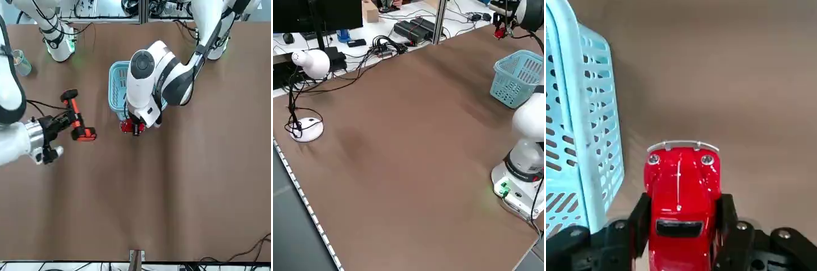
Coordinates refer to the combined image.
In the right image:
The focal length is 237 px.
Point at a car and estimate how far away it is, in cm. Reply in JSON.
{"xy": [682, 189], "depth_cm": 12.7}
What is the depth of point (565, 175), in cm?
41.9
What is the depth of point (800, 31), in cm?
35.7
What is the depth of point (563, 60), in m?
0.198
